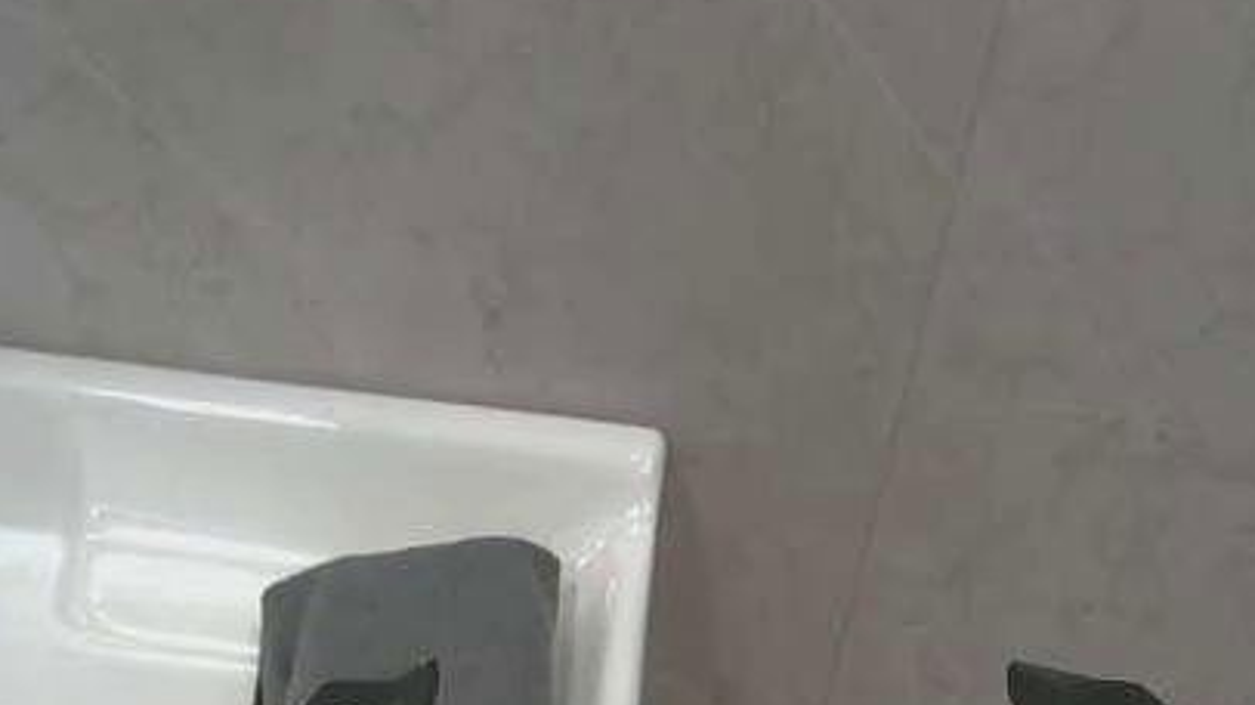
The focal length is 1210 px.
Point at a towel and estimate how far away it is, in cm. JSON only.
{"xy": [418, 632], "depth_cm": 38.2}
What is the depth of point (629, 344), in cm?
45.9
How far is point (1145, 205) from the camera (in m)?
0.421
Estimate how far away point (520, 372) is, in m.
0.467
